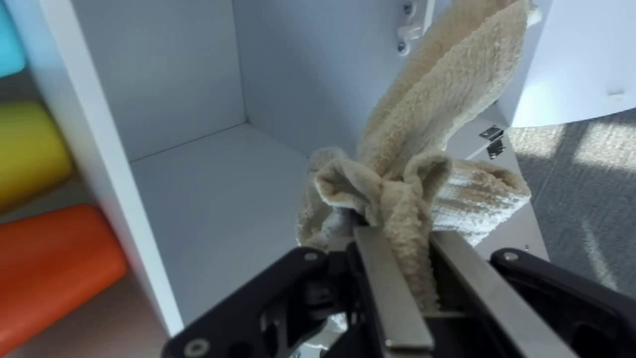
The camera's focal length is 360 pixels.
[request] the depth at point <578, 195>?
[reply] 140.7 centimeters
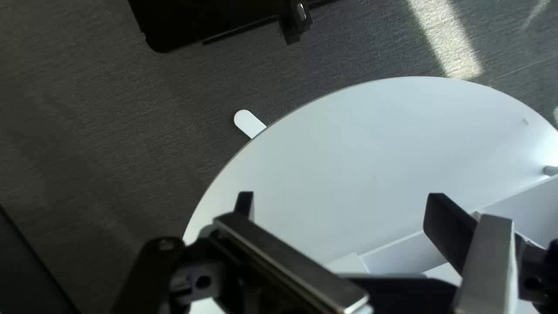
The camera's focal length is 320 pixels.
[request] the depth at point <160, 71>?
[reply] 134.2 centimeters
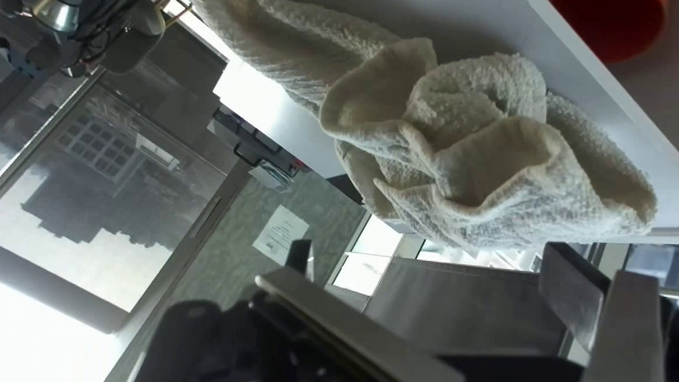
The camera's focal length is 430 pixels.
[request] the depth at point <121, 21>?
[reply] 180.2 centimeters
